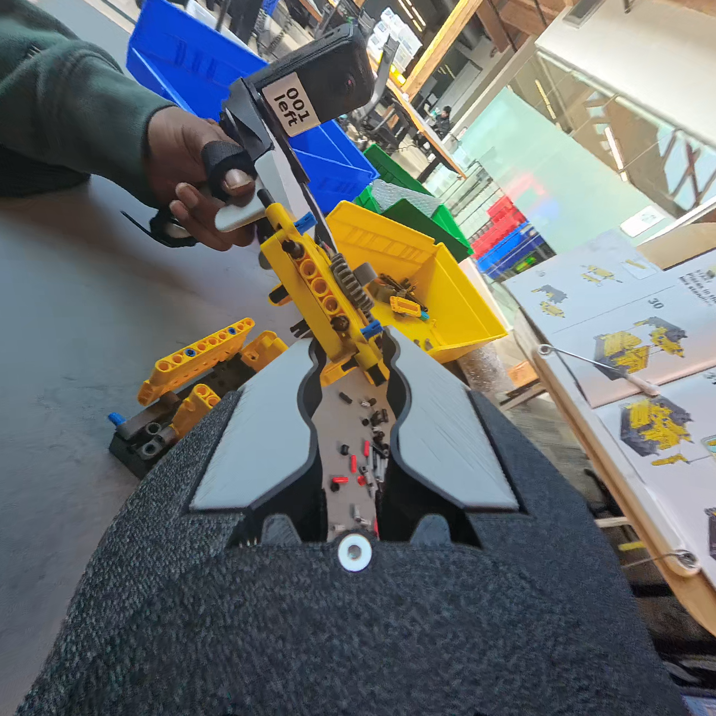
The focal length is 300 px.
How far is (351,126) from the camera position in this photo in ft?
11.04

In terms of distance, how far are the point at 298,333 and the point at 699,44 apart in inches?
211.14

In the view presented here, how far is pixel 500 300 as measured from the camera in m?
4.71

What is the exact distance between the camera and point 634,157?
3.52 m

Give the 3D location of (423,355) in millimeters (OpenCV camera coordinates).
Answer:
(24, -1, 111)

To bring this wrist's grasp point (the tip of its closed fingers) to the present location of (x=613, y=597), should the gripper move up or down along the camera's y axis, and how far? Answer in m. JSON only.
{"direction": "down", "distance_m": 0.054}

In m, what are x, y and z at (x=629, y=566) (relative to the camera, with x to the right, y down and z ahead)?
(1.848, 1.422, 2.047)

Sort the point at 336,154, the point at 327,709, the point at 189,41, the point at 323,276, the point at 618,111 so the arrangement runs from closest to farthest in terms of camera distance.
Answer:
1. the point at 327,709
2. the point at 323,276
3. the point at 189,41
4. the point at 336,154
5. the point at 618,111

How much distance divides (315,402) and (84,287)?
227 millimetres

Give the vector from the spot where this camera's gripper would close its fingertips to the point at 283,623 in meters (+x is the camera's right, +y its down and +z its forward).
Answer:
(-0.011, 0.053, -0.109)

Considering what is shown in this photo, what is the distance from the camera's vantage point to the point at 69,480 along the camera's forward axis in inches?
6.37

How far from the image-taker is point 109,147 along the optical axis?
0.704ft

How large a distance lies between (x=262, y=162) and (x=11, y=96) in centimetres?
17.4

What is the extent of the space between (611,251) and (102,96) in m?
0.48

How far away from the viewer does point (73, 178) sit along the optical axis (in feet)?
0.83

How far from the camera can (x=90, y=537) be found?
155 millimetres

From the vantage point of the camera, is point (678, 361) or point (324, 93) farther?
point (678, 361)

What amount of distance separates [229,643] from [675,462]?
0.36 m

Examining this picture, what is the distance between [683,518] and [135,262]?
49.7 centimetres

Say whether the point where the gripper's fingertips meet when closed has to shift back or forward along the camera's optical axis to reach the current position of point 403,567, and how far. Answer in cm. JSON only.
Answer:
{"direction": "back", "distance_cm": 10.3}

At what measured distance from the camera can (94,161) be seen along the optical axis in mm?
222

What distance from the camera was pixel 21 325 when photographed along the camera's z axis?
0.604 ft

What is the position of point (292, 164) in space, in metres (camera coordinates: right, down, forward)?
(-0.050, -0.148, 0.229)

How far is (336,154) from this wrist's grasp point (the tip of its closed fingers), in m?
0.54

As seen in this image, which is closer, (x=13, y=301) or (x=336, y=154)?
(x=13, y=301)

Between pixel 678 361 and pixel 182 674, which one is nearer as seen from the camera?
pixel 182 674

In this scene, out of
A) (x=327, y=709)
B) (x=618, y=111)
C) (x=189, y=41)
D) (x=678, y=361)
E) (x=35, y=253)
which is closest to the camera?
(x=327, y=709)
